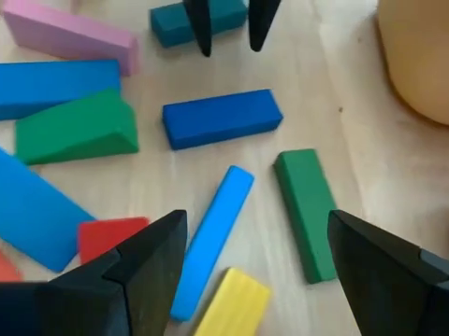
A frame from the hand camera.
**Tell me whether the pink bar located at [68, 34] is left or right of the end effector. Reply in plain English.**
With the gripper as reference, the pink bar located at [68, 34] sits to the left.

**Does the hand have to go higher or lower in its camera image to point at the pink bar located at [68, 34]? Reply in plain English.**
In the gripper's camera frame, the direction toward the pink bar located at [68, 34] is up.

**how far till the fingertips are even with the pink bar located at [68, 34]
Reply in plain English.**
The remaining forward travel before the fingers are even with the pink bar located at [68, 34] is 9.3 cm.

